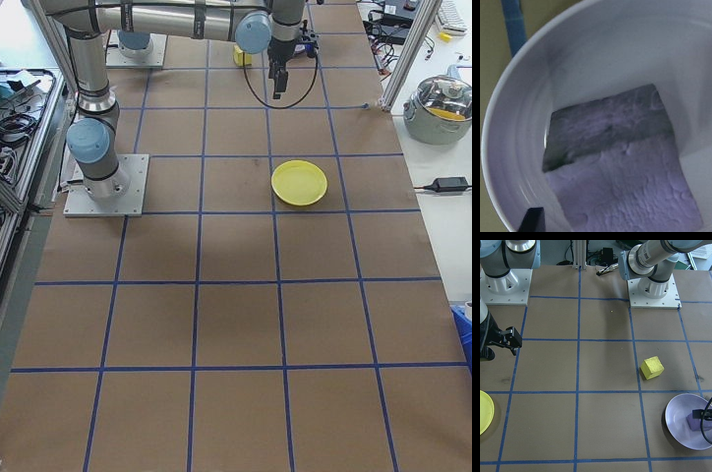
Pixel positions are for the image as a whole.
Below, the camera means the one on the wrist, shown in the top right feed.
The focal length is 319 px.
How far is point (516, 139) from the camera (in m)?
0.184
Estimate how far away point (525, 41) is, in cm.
17.7
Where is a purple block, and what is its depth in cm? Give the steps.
Position in the image: (621, 178)
Endpoints: (555, 193), (678, 153)
Span in pixels = √((678 − 555)² + (193 − 153)²) = 129 px
Real span ≈ 5.6 cm
Distance = focal length × real span ÷ span in pixels = 319 × 5.6 ÷ 129 = 13.8 cm
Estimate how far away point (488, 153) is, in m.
0.173
